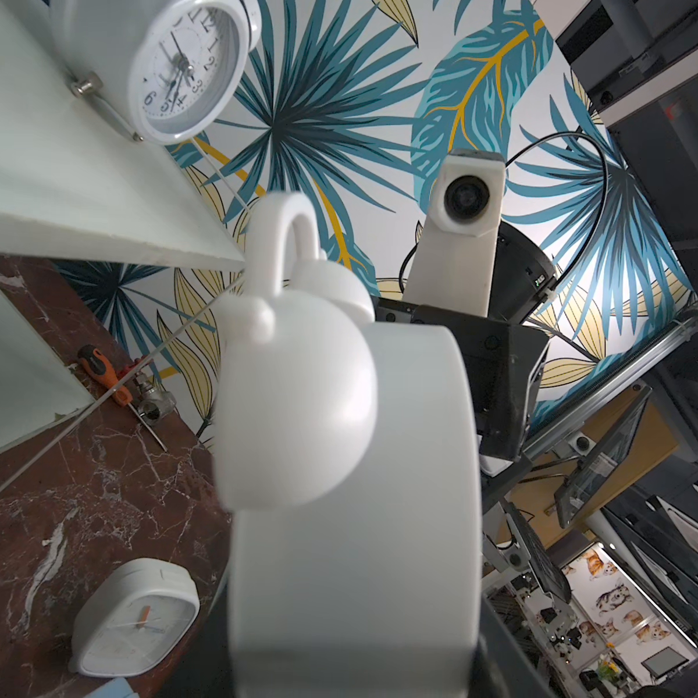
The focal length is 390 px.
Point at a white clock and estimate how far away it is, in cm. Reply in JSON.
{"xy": [153, 54], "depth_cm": 17.8}
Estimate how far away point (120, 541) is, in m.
0.47
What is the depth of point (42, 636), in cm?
34.2
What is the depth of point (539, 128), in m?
0.71
